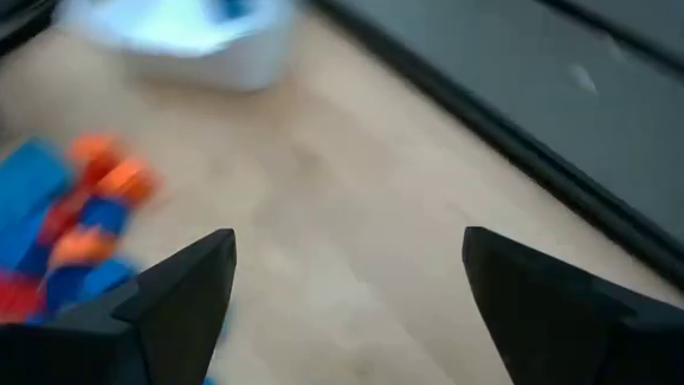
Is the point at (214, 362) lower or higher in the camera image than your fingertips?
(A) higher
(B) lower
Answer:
(B) lower
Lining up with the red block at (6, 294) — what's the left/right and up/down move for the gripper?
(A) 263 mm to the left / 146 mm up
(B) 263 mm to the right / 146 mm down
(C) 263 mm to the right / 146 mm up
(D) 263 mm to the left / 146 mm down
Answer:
(D) 263 mm to the left / 146 mm down
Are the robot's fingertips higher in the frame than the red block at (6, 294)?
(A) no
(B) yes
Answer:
(B) yes
